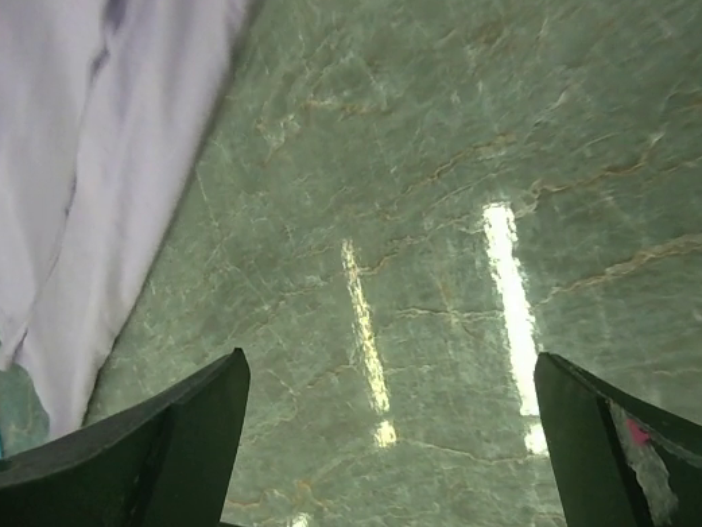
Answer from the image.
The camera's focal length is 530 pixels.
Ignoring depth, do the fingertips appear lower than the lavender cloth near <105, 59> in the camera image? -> yes
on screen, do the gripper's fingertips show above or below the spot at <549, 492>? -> above
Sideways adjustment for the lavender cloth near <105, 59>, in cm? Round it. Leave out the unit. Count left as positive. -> 19
